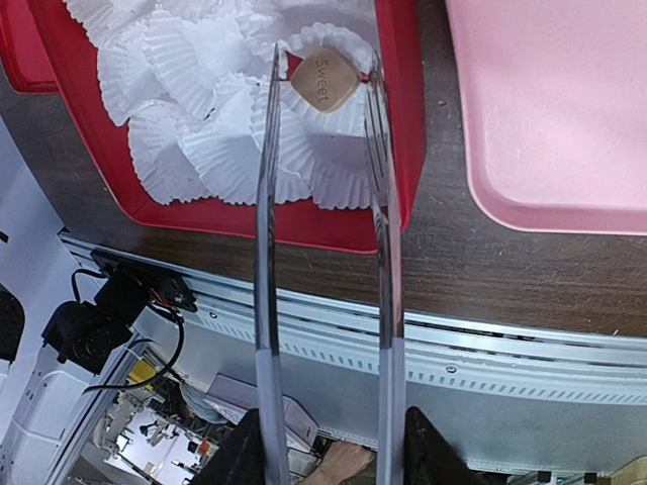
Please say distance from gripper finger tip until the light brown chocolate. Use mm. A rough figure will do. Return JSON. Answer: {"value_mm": 131}
